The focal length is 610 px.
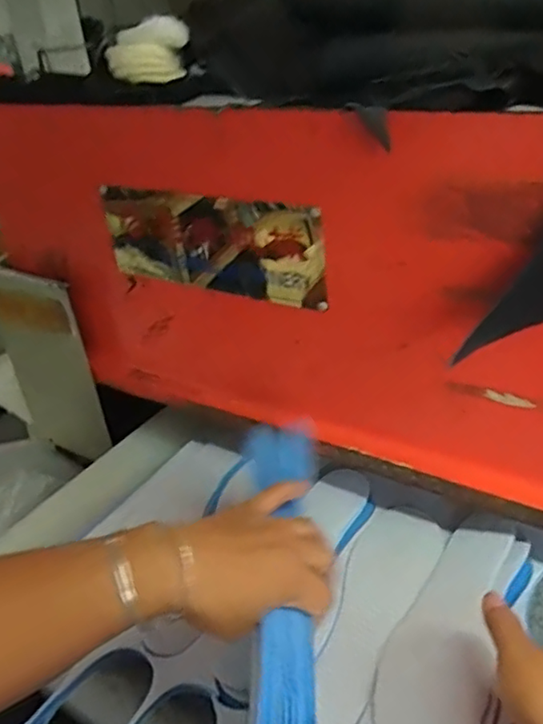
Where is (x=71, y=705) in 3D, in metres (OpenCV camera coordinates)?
(-0.159, 0.274, 0.524)

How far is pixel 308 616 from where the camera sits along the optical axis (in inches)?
17.23

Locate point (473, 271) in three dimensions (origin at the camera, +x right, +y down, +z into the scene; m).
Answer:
(0.160, -0.072, 0.466)

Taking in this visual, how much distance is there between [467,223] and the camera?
0.45 m

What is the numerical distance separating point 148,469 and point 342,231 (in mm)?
392

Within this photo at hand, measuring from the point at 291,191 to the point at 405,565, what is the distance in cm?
36.5

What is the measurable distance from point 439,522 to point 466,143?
1.212 feet

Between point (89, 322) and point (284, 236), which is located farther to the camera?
point (89, 322)

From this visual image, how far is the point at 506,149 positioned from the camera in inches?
15.90

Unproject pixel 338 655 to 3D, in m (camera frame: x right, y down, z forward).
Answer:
(0.055, 0.236, 0.510)

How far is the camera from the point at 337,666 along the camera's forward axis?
0.50 meters

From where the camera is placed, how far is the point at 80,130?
0.62 metres

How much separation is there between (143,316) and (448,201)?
0.40 metres

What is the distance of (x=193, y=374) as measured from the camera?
71.8 centimetres

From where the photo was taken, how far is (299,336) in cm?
60.8

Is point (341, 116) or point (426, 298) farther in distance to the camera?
point (426, 298)

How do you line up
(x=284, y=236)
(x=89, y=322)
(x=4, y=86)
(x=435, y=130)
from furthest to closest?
(x=89, y=322) → (x=4, y=86) → (x=284, y=236) → (x=435, y=130)

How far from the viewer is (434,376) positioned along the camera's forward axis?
0.55 metres

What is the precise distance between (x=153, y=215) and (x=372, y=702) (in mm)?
491

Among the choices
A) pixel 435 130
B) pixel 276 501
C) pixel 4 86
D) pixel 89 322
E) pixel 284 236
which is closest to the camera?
pixel 435 130

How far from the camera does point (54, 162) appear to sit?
26.71 inches

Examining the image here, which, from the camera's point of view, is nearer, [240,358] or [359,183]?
[359,183]

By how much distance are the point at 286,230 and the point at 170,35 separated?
25.5cm
